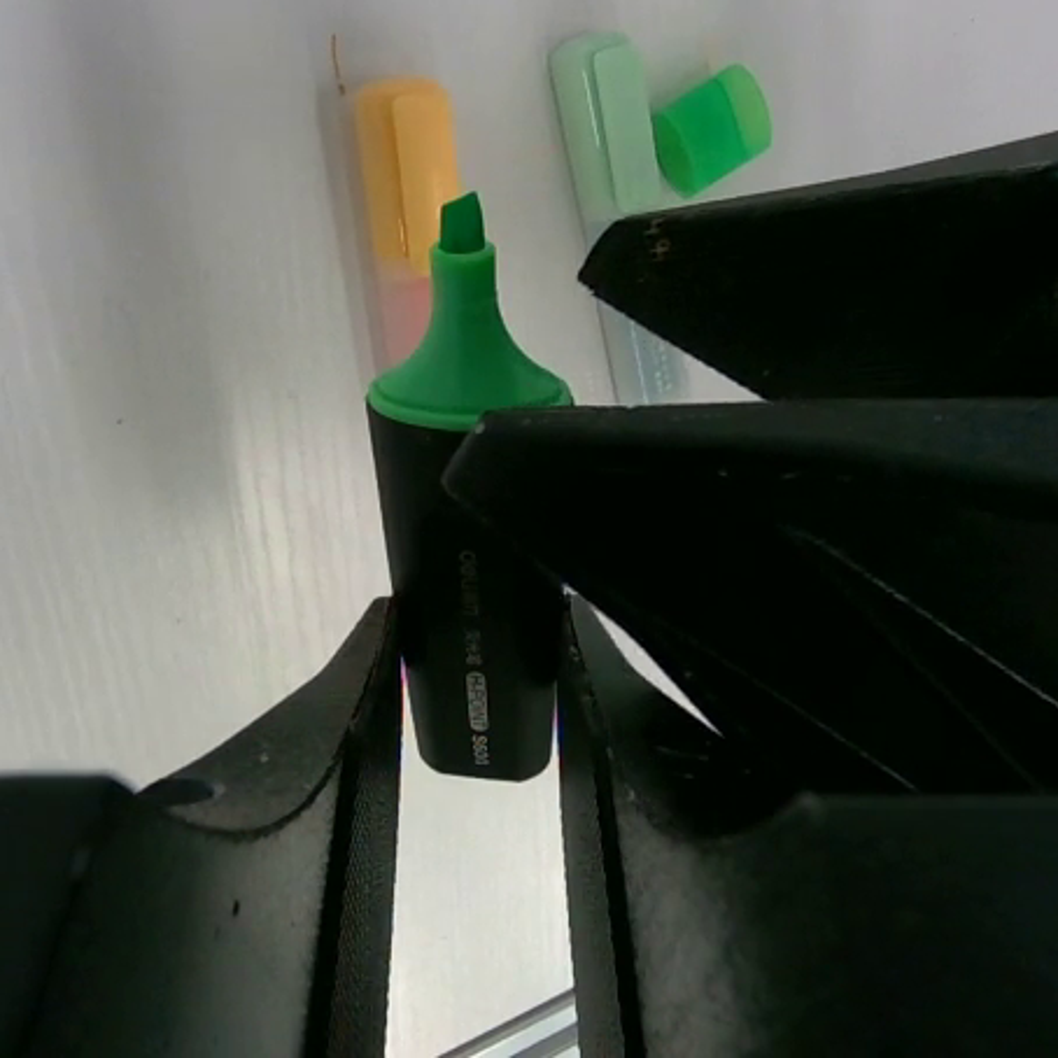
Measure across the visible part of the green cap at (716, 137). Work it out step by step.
True size ~ 2.4 cm
Edge pixels: (688, 94), (735, 166)
Size in pixels = sqrt((735 - 688)**2 + (166 - 94)**2) = 86 px
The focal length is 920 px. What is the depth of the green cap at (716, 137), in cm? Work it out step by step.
Depth = focal length * true size / size in pixels = 920 * 2.4 / 86 = 25.7 cm
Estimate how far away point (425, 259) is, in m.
0.219
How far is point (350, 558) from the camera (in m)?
0.244
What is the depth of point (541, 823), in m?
0.300
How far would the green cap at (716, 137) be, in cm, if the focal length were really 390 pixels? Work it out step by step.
Depth = focal length * true size / size in pixels = 390 * 2.4 / 86 = 10.9 cm
